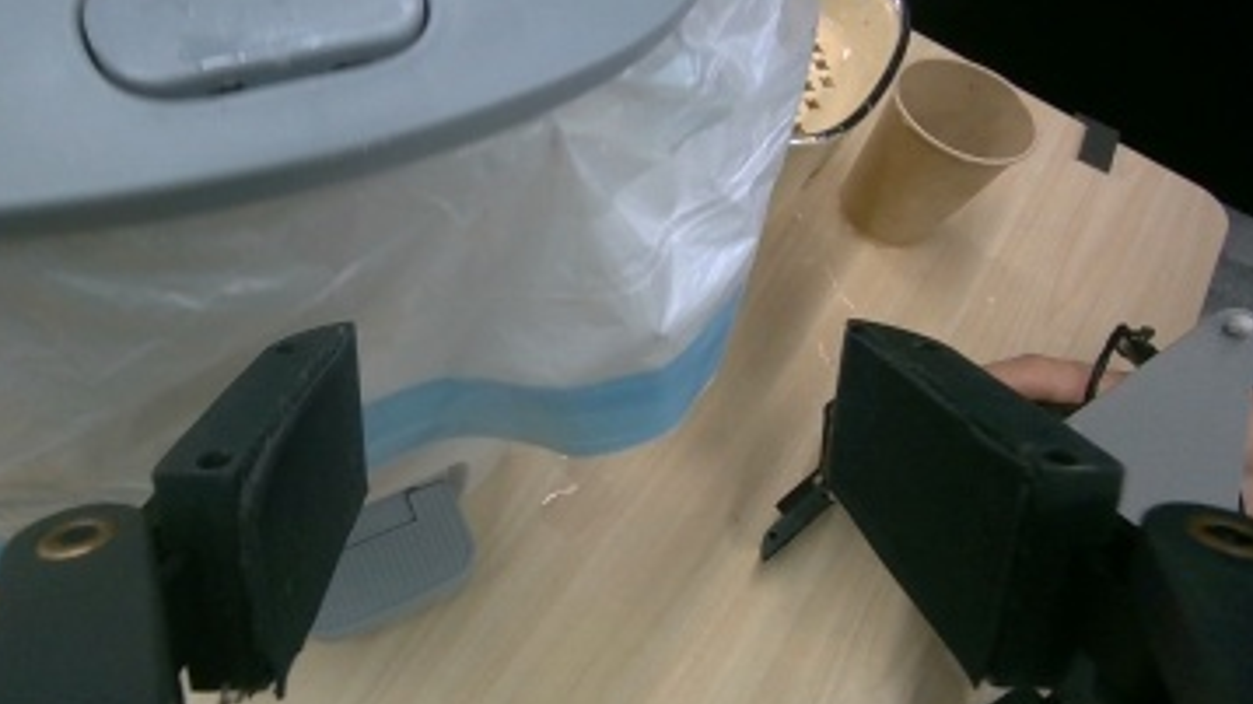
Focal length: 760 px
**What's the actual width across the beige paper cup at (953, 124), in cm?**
approximately 6 cm

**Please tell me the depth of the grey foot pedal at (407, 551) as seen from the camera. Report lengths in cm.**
approximately 28 cm

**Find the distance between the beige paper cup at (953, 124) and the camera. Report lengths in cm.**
approximately 40 cm

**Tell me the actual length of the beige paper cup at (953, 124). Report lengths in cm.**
approximately 10 cm

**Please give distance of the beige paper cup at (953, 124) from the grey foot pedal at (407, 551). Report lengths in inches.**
approximately 14 in

